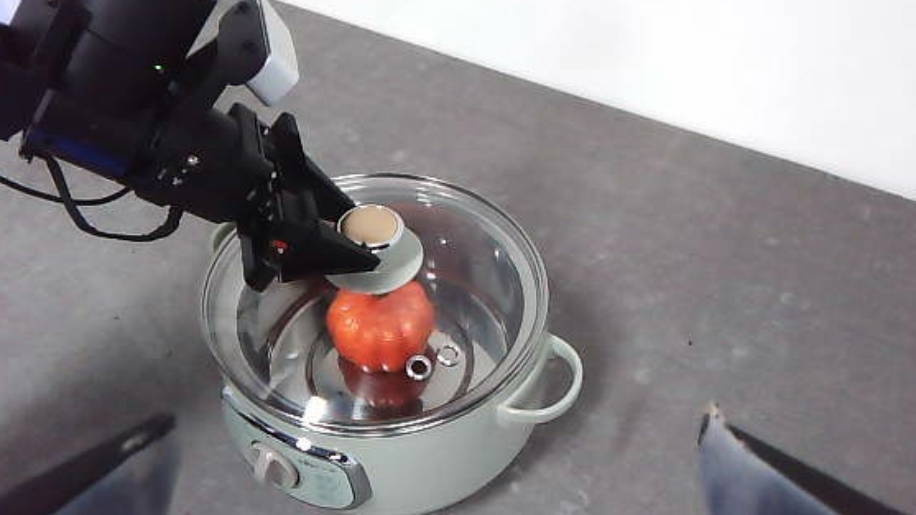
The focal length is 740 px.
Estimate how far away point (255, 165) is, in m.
0.426
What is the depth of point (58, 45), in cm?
34.3
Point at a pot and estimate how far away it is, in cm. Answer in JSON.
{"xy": [354, 441], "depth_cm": 45.1}
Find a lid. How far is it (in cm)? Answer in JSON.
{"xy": [482, 277], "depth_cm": 58.7}
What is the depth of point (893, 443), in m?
0.586
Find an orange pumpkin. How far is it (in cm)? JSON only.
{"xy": [375, 329], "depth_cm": 53.7}
